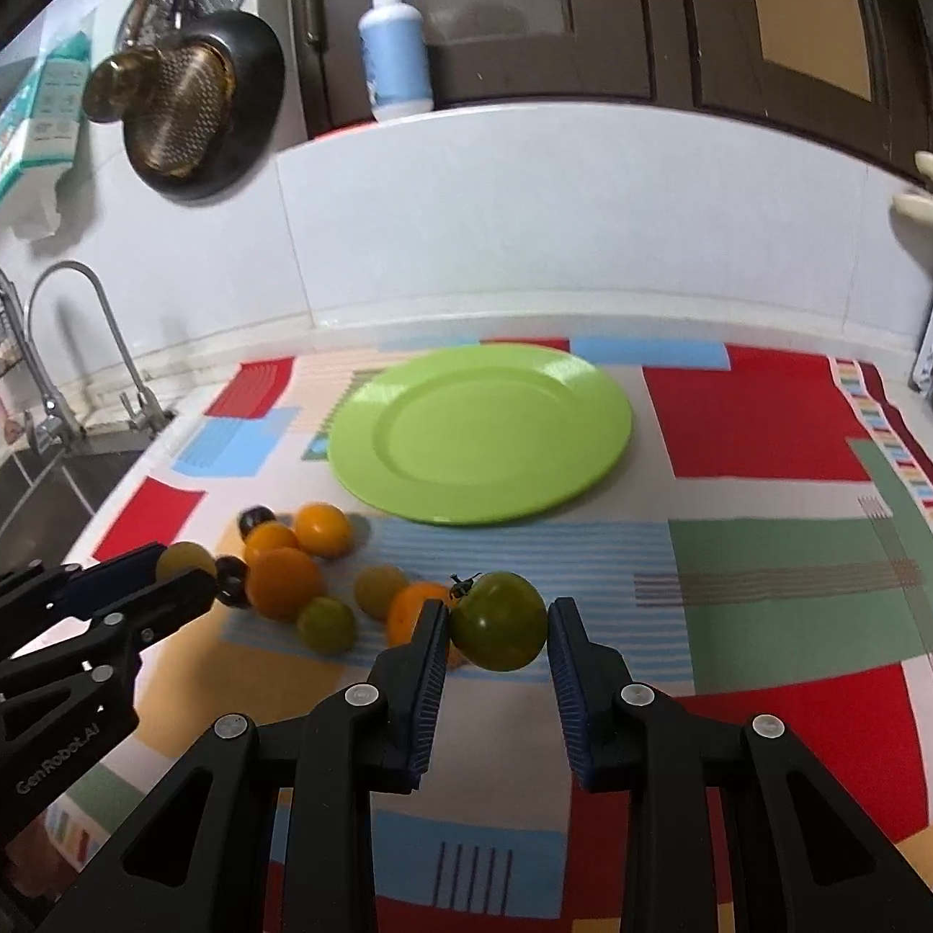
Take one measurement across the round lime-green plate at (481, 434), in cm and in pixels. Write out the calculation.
True size ≈ 21.2 cm
Opposite edges: (329, 445), (630, 423)
Apparent size = √((630 - 329)² + (445 - 423)²) = 302 px
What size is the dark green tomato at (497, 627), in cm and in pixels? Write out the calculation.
True size ≈ 2.8 cm
Opposite edges: (469, 661), (532, 586)
Apparent size = √((532 - 469)² + (661 - 586)²) = 98 px
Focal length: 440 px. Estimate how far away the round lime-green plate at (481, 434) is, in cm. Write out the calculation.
Distance = focal length · true size / apparent size = 440 · 21.2 / 302 = 30.9 cm
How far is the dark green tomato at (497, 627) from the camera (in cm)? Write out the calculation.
Distance = focal length · true size / apparent size = 440 · 2.8 / 98 = 12.6 cm
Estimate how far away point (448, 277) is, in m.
0.392
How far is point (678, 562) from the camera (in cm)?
22.8
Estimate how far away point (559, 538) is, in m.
0.248
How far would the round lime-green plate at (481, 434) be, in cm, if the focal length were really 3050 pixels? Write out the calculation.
Distance = focal length · true size / apparent size = 3050 · 21.2 / 302 = 214.1 cm
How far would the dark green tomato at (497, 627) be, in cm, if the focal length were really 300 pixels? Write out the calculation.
Distance = focal length · true size / apparent size = 300 · 2.8 / 98 = 8.6 cm
